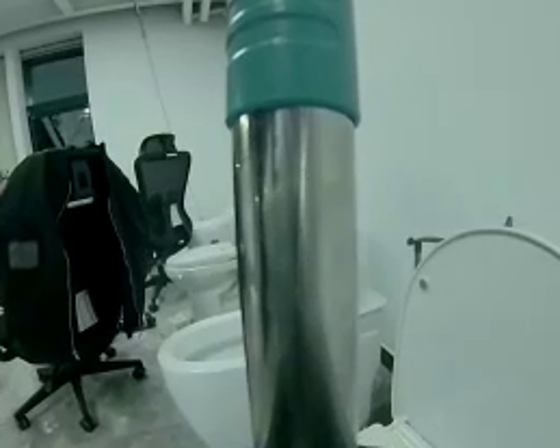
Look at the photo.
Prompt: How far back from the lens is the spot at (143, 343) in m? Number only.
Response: 1.71

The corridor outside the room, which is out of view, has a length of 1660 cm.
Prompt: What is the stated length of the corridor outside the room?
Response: 1660 cm.

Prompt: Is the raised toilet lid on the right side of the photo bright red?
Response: No, the raised toilet lid on the right is white.

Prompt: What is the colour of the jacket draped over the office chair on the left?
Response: Black.

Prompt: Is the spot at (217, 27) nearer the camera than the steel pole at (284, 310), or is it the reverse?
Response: steel pole at (284, 310)

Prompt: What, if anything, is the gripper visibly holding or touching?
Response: No gripper contact is clearly visible.

